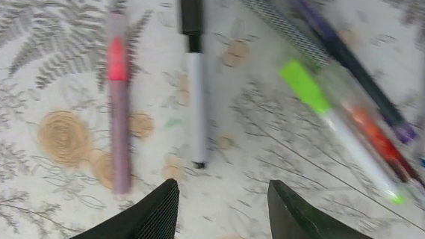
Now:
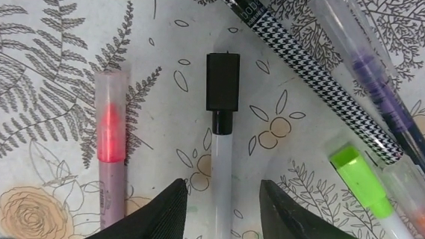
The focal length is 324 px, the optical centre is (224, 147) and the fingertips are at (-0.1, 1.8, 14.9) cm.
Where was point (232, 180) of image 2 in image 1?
[205, 94]
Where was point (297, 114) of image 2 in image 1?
[250, 37]
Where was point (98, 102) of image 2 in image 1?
[108, 40]
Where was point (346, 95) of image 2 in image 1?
[282, 17]
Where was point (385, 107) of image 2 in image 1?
[310, 22]
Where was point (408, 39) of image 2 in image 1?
out of view
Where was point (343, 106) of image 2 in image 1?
[280, 25]
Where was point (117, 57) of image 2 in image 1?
[120, 6]
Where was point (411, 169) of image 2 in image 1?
[341, 71]
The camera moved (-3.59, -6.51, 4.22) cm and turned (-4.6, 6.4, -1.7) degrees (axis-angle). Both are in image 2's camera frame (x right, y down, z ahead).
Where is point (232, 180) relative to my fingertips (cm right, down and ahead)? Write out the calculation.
Match in image 1: (205, 94)
Lens distortion: small
Corrected for the turn = (205, 94) rotated by (4.6, -6.4, 1.7) degrees = (170, 65)
Parallax in y = 65 - 180 = -115 px
Pixels from centre = 65 - 147 = -82 px
Depth = (focal length * move down - pixels from centre * move ahead) / parallax = (324 * (-6.51) - (-82) * 4.22) / (-115) = (-2109.24 - (-346.04)) / (-115) = -1763.2 / (-115) = 15.3 cm
Right of the camera = (x - centre x) * depth / focal length = (232 - 224) * 15.3 / 324 = 0.4 cm
Down from the camera = (y - centre y) * depth / focal length = (180 - 147) * 15.3 / 324 = 1.6 cm
From the fingertips = (right, down, depth) - fingertips = (0.4, 1.6, 15.3) - (-0.1, 1.8, 14.9) = (0.5, -0.2, 0.4) cm
Is that point where the fingertips would close? yes
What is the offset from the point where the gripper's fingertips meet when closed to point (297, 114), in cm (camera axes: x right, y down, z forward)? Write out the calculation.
Match in image 1: (250, 37)
Lens distortion: small
Corrected for the turn = (250, 37) rotated by (4.6, -6.4, 1.7) degrees = (218, 8)
Parallax in y = 8 - 114 = -106 px
Pixels from centre = 8 - 147 = -139 px
Depth = (focal length * move down - pixels from centre * move ahead) / parallax = (324 * (-6.51) - (-139) * 4.22) / (-106) = (-2109.24 - (-586.58)) / (-106) = -1522.66 / (-106) = 14.4 cm
Right of the camera = (x - centre x) * depth / focal length = (297 - 224) * 14.4 / 324 = 3.2 cm
Down from the camera = (y - centre y) * depth / focal length = (114 - 147) * 14.4 / 324 = -1.5 cm
From the fingertips = (right, down, depth) - fingertips = (3.2, -1.5, 14.4) - (-0.1, 1.8, 14.9) = (3.3, -3.3, -0.5) cm
Is that point where the fingertips would close? no
